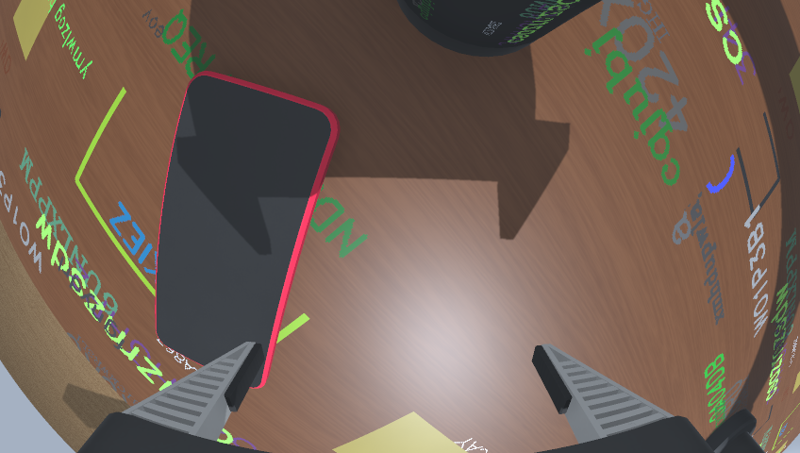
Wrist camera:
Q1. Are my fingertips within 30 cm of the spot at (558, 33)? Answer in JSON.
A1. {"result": true}

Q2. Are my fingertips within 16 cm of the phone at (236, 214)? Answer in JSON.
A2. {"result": true}

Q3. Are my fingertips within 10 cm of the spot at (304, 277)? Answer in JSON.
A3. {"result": true}

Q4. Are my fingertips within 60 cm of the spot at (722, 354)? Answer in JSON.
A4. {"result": true}

